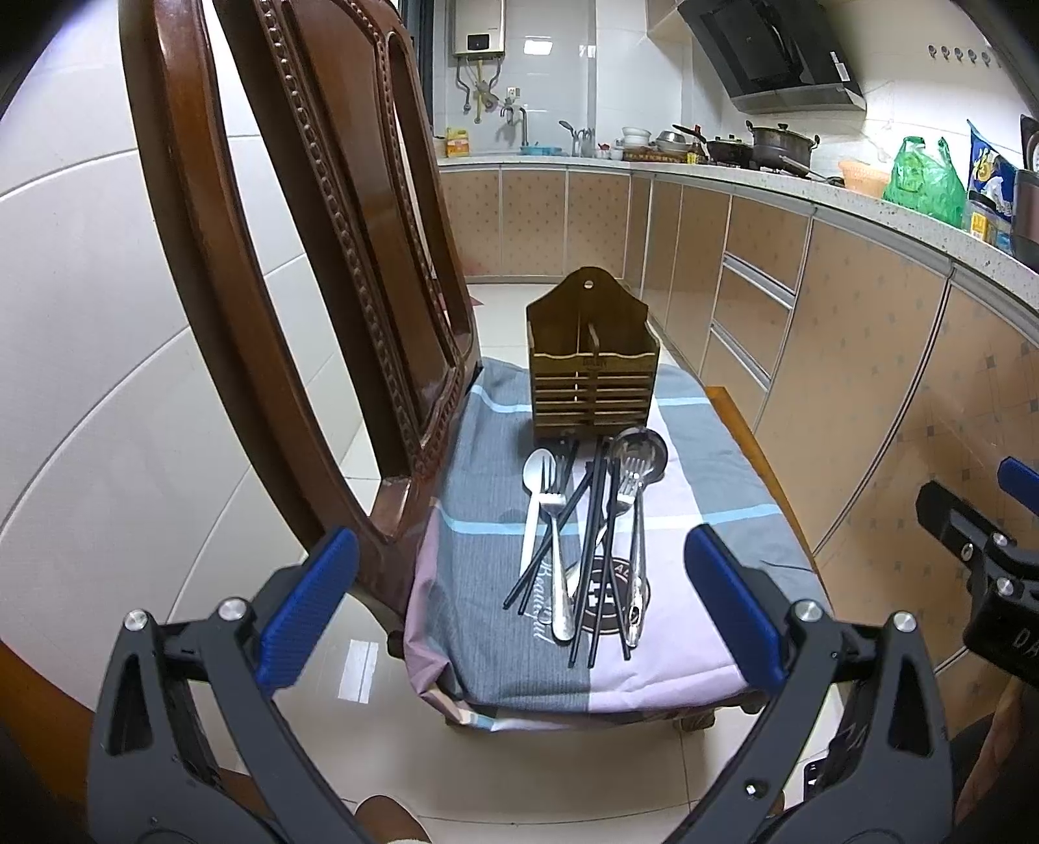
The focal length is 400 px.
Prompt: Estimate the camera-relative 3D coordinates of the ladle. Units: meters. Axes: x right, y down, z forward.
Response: [0.131, 0.039, 0.418]

